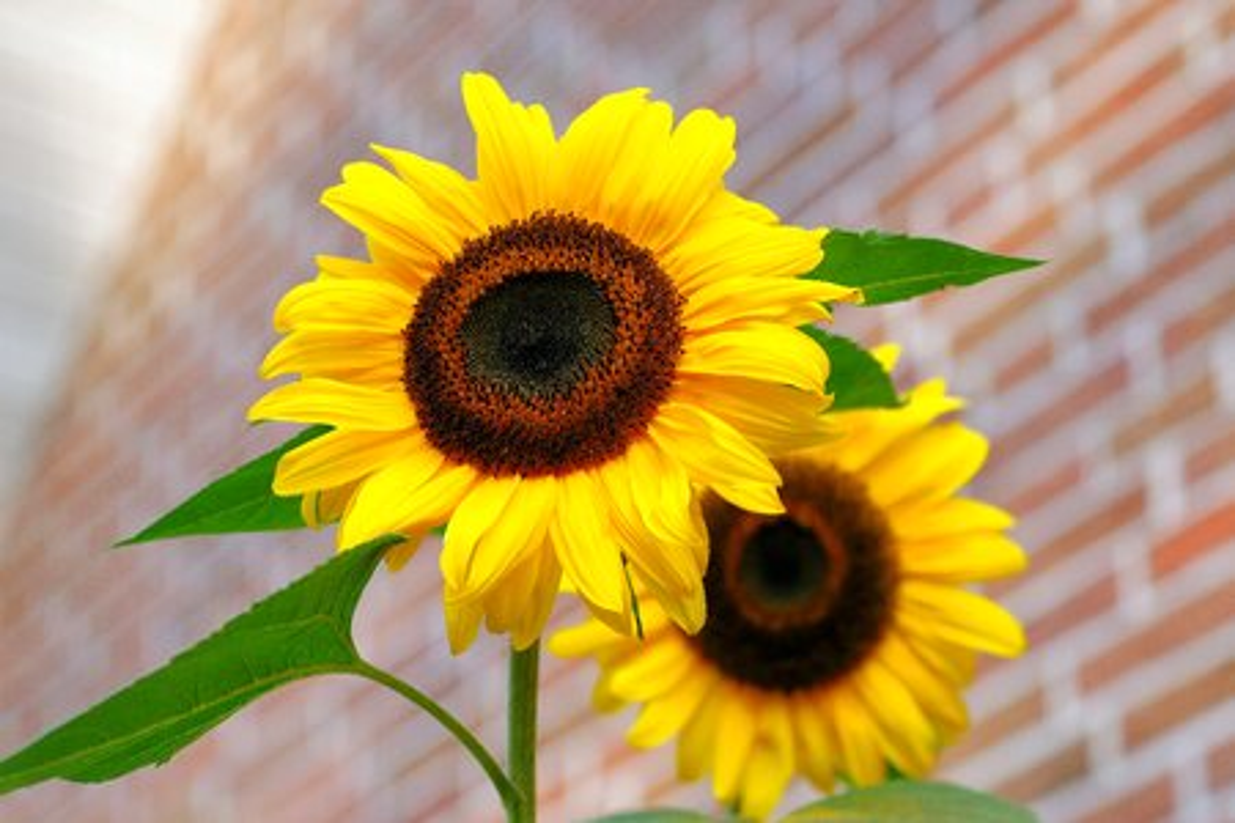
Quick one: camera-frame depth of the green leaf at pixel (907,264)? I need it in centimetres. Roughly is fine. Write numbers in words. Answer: ninety-four centimetres
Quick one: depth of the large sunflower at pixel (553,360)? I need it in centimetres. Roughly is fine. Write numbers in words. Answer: ninety-two centimetres
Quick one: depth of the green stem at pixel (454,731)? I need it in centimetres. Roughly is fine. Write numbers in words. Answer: ninety-five centimetres
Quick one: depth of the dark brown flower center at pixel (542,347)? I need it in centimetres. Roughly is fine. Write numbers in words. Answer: ninety-two centimetres
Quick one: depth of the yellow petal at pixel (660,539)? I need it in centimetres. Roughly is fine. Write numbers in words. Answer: eighty-seven centimetres
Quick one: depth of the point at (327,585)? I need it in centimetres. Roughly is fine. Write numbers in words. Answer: ninety-three centimetres
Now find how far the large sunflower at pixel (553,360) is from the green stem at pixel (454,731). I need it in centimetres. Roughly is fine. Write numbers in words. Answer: eleven centimetres
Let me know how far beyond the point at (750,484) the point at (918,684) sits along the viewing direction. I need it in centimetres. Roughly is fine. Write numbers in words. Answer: twenty-six centimetres
